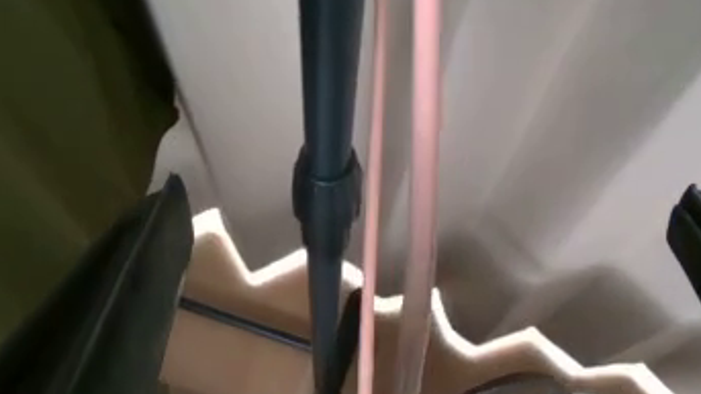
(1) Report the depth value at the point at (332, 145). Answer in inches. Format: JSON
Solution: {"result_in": 10.4}
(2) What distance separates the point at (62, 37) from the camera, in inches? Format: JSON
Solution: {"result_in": 19.3}
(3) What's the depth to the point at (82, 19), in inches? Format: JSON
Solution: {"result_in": 20.5}
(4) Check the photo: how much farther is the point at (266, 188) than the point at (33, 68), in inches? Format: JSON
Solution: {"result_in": 15.2}
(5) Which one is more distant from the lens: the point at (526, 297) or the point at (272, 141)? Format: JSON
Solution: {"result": "point at (526, 297)"}
